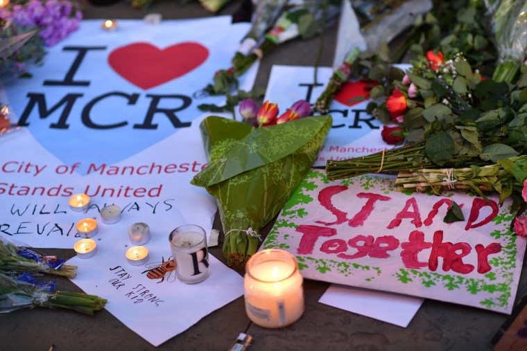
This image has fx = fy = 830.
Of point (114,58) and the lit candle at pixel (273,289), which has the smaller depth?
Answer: The lit candle at pixel (273,289).
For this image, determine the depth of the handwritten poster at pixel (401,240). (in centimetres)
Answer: Roughly 142.3 centimetres.
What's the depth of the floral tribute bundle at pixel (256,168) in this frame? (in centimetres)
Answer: Roughly 147.6 centimetres.
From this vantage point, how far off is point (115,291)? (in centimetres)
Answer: Roughly 138.0 centimetres.
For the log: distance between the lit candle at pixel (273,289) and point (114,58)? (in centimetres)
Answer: Roughly 98.1 centimetres.
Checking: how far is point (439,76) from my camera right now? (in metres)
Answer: Roughly 1.679 metres.
